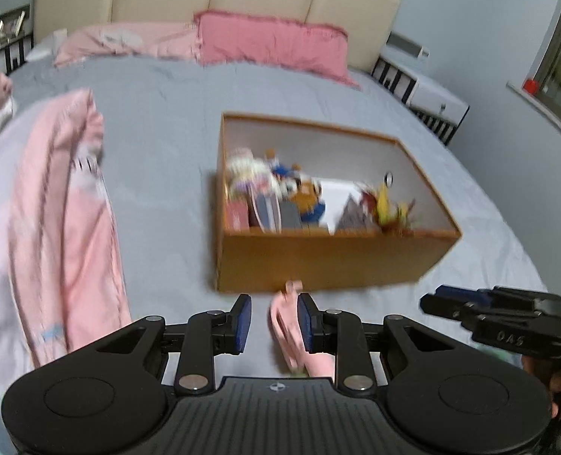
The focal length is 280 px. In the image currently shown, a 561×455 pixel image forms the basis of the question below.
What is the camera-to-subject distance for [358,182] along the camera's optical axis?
20.17 inches

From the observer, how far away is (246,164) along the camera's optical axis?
0.361m

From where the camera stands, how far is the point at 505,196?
3.845 ft

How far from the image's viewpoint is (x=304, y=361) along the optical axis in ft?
0.843

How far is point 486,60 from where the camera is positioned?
1128 millimetres

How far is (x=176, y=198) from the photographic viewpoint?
0.408m

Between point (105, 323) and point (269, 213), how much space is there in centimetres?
21.8

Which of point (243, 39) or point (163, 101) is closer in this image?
point (163, 101)

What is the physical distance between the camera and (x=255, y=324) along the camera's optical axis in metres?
0.311

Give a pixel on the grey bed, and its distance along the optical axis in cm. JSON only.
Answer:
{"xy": [162, 141], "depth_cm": 49.5}

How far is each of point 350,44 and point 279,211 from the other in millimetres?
1349

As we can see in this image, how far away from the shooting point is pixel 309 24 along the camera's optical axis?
108.7cm

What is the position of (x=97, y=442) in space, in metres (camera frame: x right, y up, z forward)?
(-0.035, -0.041, 0.033)

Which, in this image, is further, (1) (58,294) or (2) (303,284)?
(2) (303,284)

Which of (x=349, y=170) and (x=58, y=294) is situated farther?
(x=349, y=170)

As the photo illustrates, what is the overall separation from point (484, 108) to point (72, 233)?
6.238 feet

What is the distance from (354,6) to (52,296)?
1561 millimetres

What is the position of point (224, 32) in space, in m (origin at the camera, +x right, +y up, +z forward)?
(-0.225, 0.796, 0.926)

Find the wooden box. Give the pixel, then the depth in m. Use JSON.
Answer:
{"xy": [324, 259], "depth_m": 0.293}
